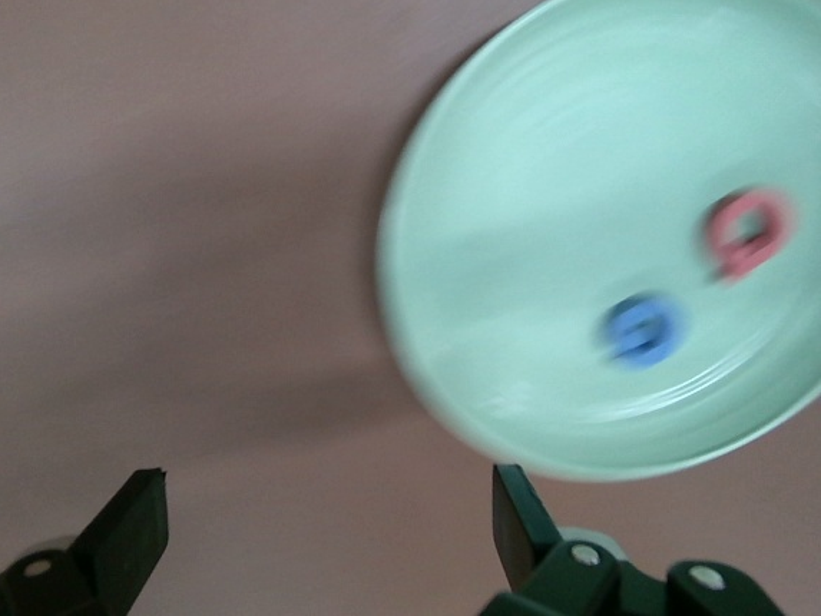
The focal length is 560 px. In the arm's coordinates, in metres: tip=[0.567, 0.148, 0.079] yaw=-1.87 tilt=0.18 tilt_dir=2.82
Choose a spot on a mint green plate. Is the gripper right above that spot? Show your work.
Mint green plate: at (560, 178)
Where the gripper would land: (339, 357)
Error right in the picture ≈ 0.089 m
Error up in the picture ≈ 0.077 m
Picture right, in the arm's axes = (cos(yaw), sin(yaw)) = (cos(-1.87), sin(-1.87)) = (-0.295, -0.956)
Picture up, in the arm's axes = (-sin(yaw), cos(yaw)) = (0.956, -0.295)
Move = error right × picture right + error up × picture up = 0.089 × (-0.295, -0.956) + 0.077 × (0.956, -0.295) = (0.047, -0.108) m
Target = tip + move = (0.567, 0.148) + (0.047, -0.108) = (0.614, 0.040) m
Length of the move = √(0.047² + (-0.108)²) = 0.118 m
Lined up (within 0.02 m)? 0.118 ≥ 0.02, so no
